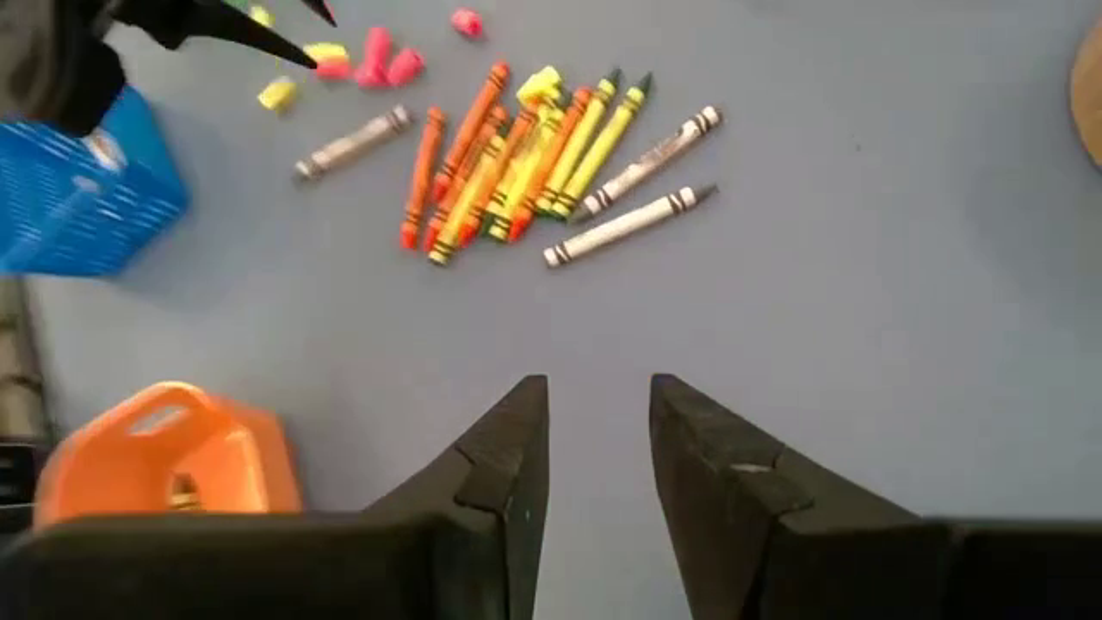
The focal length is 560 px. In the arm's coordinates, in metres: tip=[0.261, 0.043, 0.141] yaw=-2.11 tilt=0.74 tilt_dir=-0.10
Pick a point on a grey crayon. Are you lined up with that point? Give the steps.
Grey crayon: at (698, 126)
Spot straight below the gripper: (699, 443)
Error right in the image: about 0.012 m
Error up in the image: about 0.151 m
Image right, in the arm's axes = (cos(yaw), sin(yaw)) = (cos(-2.11), sin(-2.11)) = (-0.513, -0.858)
Image up, in the arm's axes = (-sin(yaw), cos(yaw)) = (0.858, -0.513)
Move = error right * image right + error up * image up = 0.012 * (-0.513, -0.858) + 0.151 * (0.858, -0.513) = (0.123, -0.088) m
Target = tip + move = (0.261, 0.043) + (0.123, -0.088) = (0.384, -0.045) m
Length of the move = sqrt(0.123^2 + (-0.088)^2) = 0.151 m
Lined up (within 0.02 m)? 0.151 >= 0.02, so no
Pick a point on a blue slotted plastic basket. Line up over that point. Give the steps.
Blue slotted plastic basket: at (93, 195)
Spot straight below the gripper: (699, 443)
Error right in the image: about -0.337 m
Error up in the image: about 0.149 m
Image right, in the arm's axes = (cos(yaw), sin(yaw)) = (cos(-2.11), sin(-2.11)) = (-0.513, -0.858)
Image up, in the arm's axes = (-sin(yaw), cos(yaw)) = (0.858, -0.513)
Move = error right * image right + error up * image up = -0.337 * (-0.513, -0.858) + 0.149 * (0.858, -0.513) = (0.301, 0.213) m
Target = tip + move = (0.261, 0.043) + (0.301, 0.213) = (0.562, 0.256) m
Length of the move = sqrt(0.301^2 + 0.213^2) = 0.369 m
Lined up before moving (within 0.02 m)? 0.369 >= 0.02, so no
